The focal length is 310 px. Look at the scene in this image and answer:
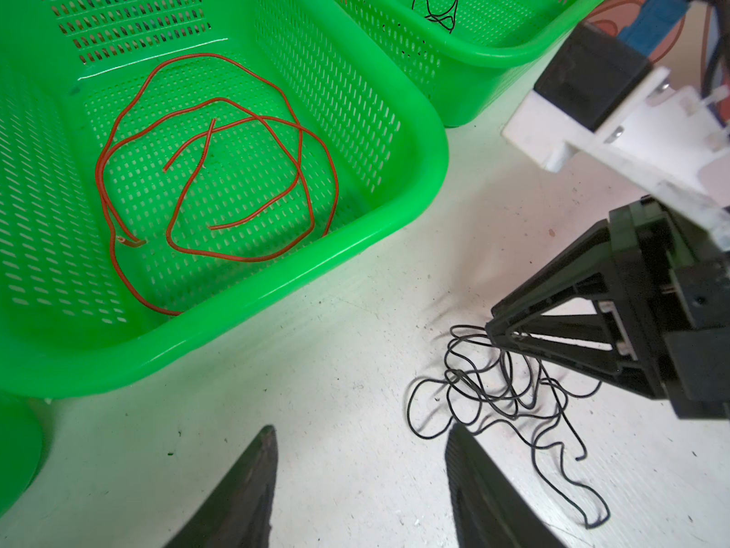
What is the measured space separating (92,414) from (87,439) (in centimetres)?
1.4

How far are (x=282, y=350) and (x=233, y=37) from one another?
349 millimetres

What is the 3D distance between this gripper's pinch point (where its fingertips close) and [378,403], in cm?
12.8

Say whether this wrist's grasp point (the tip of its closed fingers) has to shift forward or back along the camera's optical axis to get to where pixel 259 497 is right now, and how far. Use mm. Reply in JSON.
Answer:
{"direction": "back", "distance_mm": 18}

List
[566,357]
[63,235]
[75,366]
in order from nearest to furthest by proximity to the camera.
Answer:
[75,366]
[566,357]
[63,235]

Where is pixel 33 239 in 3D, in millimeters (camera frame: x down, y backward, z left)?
(-18, -168, 185)

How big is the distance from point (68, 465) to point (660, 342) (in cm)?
32.7

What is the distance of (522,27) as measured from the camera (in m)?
0.427

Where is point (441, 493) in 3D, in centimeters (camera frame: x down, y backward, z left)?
(13.3, -20.0, -4.9)

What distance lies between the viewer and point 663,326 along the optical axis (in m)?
0.133

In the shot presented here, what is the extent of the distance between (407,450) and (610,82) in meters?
0.208

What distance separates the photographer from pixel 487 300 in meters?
0.258

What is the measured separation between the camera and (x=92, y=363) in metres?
0.124

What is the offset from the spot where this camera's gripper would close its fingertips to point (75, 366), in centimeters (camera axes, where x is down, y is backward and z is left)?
(-1.4, -2.7, 11.6)

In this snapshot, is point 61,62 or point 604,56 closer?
point 604,56

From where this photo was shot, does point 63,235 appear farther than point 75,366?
Yes

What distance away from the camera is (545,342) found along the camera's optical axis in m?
0.183

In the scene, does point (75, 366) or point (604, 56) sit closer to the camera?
point (604, 56)

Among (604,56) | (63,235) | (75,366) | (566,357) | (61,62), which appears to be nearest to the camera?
(604,56)

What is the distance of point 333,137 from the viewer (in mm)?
290

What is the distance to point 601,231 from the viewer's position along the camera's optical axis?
6.44 inches

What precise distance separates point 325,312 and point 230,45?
0.327 metres

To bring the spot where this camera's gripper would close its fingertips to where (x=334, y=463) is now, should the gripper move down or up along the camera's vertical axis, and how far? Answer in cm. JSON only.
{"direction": "down", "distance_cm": 6.7}

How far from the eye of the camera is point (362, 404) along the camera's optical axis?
217 mm

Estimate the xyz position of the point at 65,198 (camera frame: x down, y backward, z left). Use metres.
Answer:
(-0.051, -0.217, 0.216)

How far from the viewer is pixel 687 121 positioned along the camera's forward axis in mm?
101

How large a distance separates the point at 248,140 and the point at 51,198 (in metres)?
0.157
